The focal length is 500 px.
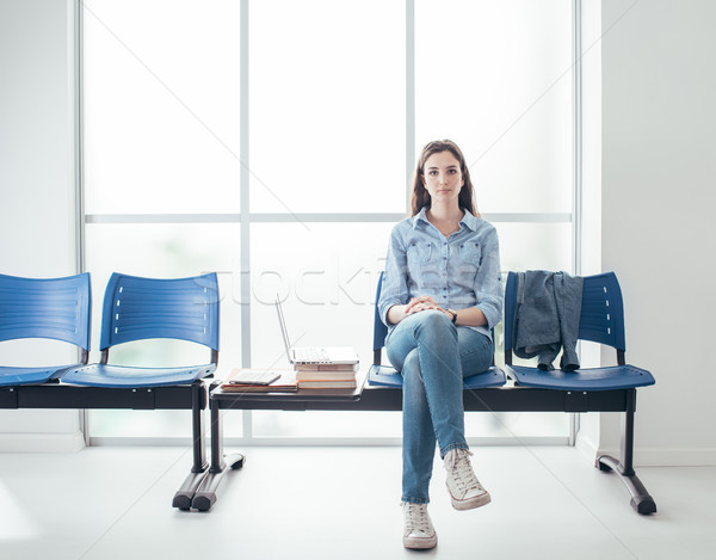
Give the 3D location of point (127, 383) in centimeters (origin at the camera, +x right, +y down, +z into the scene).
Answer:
(-87, 39, 186)

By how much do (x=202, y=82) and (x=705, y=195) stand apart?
8.36 feet

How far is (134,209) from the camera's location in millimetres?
2600

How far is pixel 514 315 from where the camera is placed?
2.17 metres

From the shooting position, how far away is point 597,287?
2229 millimetres

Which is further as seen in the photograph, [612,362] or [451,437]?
[612,362]

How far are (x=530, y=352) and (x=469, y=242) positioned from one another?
0.55m

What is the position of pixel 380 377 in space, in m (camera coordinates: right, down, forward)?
(0.09, 0.38, 1.92)

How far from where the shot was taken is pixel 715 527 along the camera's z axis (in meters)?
1.75

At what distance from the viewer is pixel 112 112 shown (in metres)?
2.59

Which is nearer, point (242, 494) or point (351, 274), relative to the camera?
point (242, 494)

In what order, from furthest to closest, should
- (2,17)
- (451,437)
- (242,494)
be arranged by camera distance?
(2,17), (242,494), (451,437)

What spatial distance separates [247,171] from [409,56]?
103 cm

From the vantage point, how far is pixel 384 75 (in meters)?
2.58

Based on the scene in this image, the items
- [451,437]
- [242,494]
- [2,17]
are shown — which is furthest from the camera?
[2,17]

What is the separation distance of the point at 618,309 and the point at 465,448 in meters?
1.10

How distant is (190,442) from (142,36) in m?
2.13

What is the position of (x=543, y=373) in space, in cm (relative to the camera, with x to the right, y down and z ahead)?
(76, 38, 204)

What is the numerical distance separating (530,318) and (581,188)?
864 mm

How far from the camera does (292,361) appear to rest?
194 centimetres

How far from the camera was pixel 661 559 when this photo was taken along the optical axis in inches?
60.5

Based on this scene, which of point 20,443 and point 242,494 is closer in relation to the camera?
point 242,494

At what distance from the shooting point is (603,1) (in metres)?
2.32
